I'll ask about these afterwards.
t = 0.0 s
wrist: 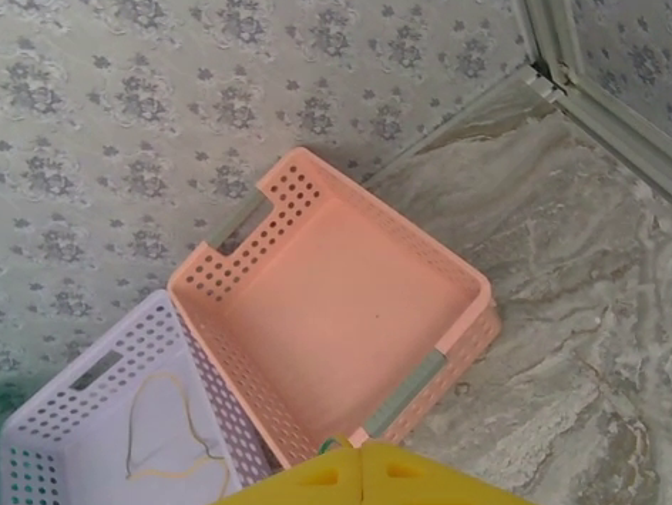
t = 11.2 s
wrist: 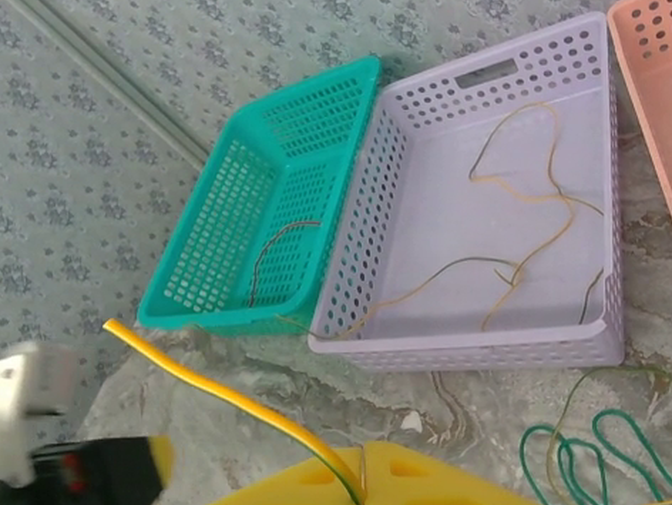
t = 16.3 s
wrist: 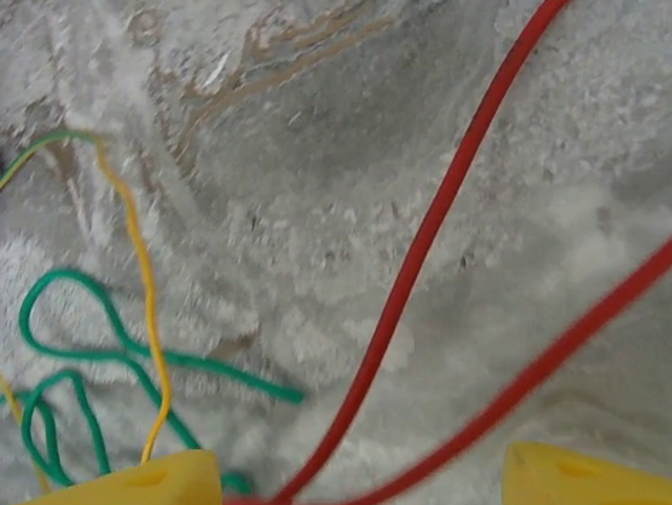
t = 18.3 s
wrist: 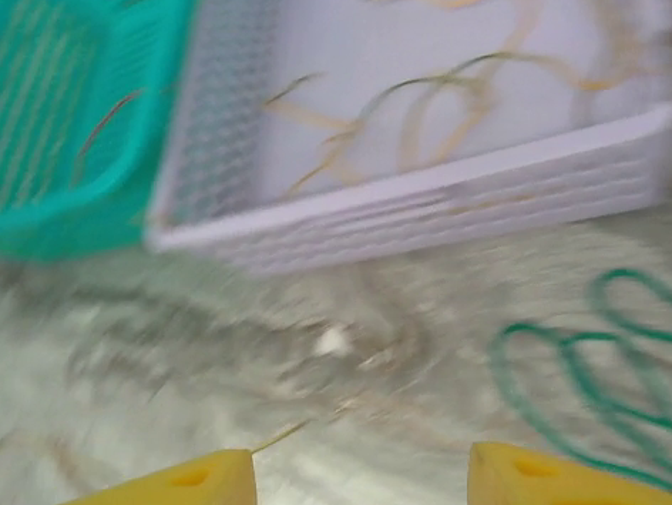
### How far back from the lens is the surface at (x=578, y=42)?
approximately 31.1 centimeters

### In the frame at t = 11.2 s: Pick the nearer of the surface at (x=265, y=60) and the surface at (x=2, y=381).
the surface at (x=2, y=381)

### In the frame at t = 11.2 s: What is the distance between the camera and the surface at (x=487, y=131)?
approximately 62.5 centimeters

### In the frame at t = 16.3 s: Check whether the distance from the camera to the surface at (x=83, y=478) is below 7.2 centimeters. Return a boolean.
false

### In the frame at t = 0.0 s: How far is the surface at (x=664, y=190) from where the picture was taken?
approximately 46.8 centimeters

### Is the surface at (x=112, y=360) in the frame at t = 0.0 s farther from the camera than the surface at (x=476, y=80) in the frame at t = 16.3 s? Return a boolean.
true

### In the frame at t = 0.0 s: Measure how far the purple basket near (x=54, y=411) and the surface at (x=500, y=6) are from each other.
approximately 65.5 centimeters

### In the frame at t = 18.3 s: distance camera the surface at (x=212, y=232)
approximately 27.4 centimeters

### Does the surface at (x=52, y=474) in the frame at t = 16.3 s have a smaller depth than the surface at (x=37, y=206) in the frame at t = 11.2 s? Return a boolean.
true

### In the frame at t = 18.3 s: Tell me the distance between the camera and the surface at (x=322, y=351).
approximately 31.3 centimeters

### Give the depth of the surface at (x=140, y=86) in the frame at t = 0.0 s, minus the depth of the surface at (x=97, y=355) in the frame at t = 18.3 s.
9.9 centimeters

